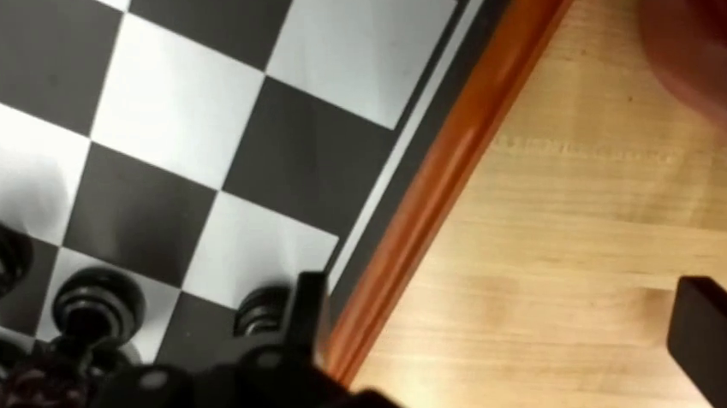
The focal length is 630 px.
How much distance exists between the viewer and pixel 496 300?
9.13 inches

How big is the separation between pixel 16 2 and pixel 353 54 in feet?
0.294

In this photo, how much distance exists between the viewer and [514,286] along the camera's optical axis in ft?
0.751

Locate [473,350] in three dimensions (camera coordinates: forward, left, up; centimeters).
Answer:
(24.2, -4.3, -5.7)

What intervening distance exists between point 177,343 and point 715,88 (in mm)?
181

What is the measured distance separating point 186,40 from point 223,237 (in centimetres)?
6.1

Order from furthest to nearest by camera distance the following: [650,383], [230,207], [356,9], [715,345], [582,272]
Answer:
[650,383] → [582,272] → [230,207] → [356,9] → [715,345]

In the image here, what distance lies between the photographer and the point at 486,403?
253mm

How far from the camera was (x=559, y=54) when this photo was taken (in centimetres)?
19.4

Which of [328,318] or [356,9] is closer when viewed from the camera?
[328,318]

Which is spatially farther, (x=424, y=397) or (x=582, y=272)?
(x=424, y=397)

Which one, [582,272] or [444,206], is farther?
[582,272]

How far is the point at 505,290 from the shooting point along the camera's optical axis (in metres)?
0.230

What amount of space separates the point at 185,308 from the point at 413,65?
0.110 m

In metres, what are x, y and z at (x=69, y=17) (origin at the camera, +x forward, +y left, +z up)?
(0.174, 0.078, 0.050)

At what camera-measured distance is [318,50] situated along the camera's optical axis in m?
0.176

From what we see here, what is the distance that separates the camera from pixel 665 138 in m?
0.205

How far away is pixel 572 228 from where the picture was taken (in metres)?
0.219

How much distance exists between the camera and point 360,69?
0.178 meters

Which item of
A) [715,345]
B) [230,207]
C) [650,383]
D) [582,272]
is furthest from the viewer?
[650,383]

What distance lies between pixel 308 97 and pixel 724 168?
142mm

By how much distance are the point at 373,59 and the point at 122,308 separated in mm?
110

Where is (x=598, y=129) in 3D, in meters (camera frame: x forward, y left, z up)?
(0.204, -0.077, 0.024)
